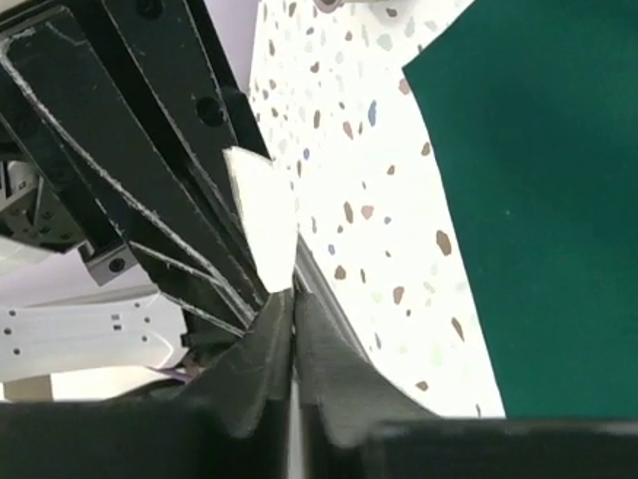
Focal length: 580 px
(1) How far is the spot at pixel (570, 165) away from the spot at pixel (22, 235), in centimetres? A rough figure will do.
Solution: Roughly 28 cm
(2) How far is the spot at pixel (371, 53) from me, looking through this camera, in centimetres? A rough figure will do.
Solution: Roughly 44 cm
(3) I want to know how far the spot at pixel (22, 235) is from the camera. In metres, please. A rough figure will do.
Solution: Roughly 0.29 m
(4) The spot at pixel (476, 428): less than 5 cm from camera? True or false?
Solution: True
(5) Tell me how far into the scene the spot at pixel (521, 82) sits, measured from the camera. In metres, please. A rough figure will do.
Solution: Roughly 0.31 m
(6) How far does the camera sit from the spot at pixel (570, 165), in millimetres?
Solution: Roughly 287 mm
